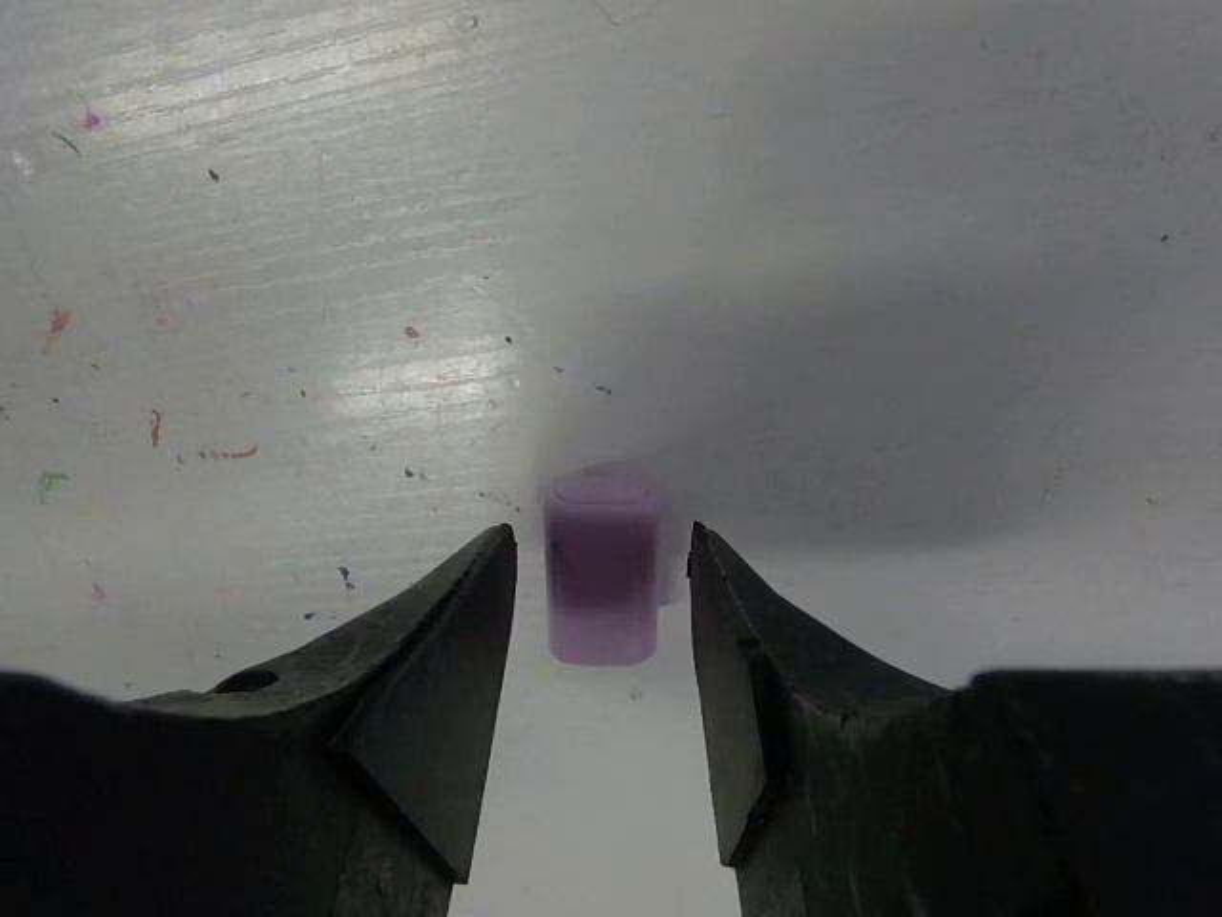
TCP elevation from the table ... 0.016m
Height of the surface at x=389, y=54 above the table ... 0.000m
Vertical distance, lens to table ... 0.143m
